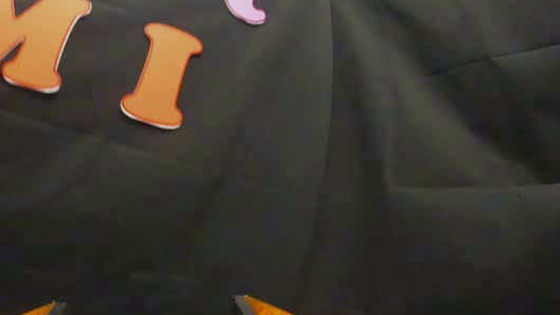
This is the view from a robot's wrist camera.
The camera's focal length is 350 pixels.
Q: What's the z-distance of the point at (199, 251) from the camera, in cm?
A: 90.9 centimeters
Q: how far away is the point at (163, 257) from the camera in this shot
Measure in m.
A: 0.858 meters
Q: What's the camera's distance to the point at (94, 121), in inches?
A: 31.2 inches
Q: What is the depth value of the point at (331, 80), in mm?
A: 1216 millimeters
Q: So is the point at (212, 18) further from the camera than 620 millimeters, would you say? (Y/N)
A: Y
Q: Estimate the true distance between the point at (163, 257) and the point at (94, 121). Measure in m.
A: 0.458 meters
